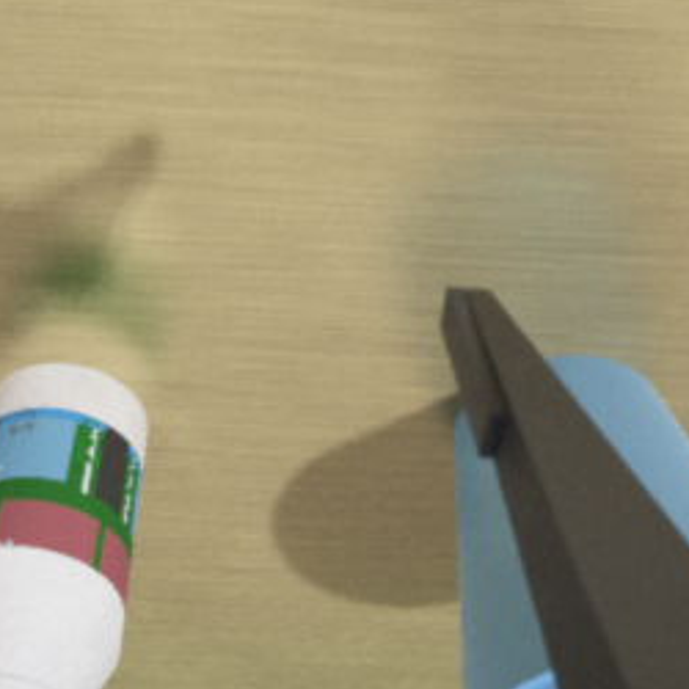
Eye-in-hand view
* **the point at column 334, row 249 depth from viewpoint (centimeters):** 22.1
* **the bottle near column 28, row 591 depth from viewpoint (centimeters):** 19.3
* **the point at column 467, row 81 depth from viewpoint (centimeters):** 19.4
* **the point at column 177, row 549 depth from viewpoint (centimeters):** 29.2
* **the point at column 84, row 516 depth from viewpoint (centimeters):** 21.1
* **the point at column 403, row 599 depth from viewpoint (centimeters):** 31.3
